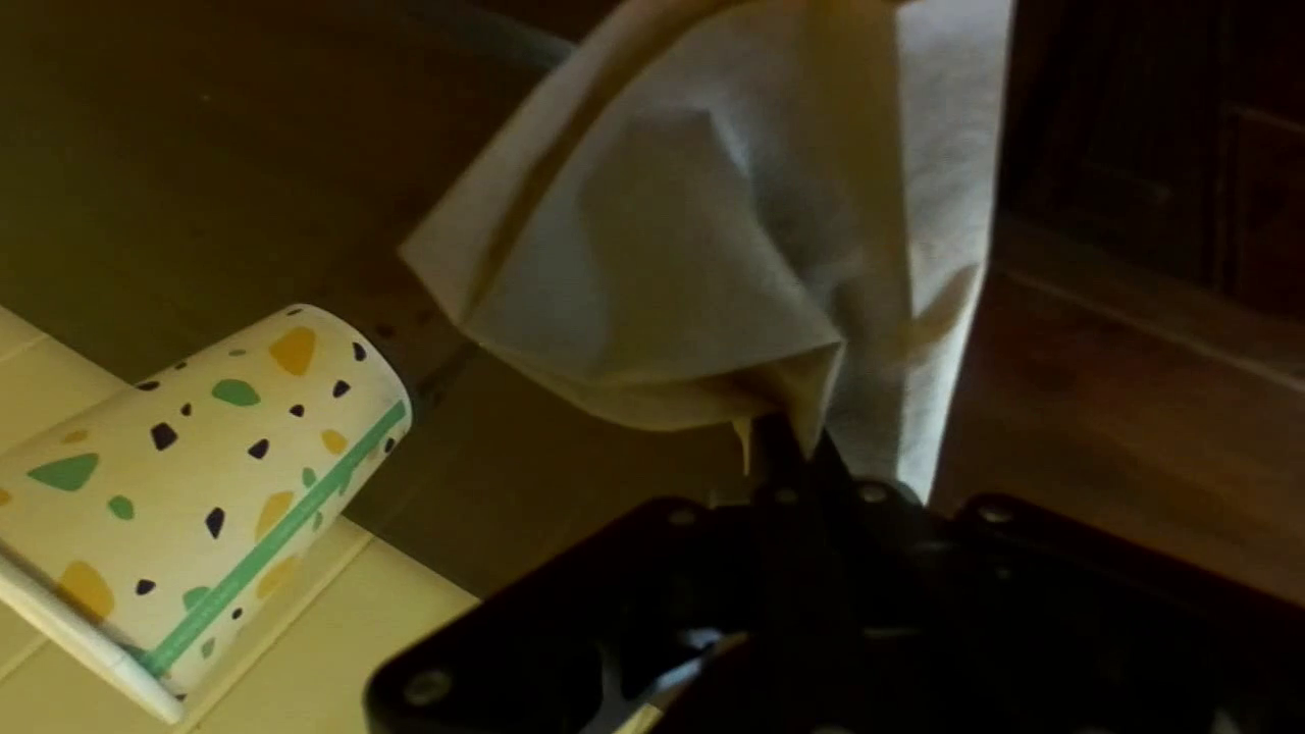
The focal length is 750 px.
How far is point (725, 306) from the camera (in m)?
0.14
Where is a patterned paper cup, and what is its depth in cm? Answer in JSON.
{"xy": [214, 489], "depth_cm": 20.1}
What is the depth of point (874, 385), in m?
0.15
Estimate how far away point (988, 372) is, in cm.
14.6
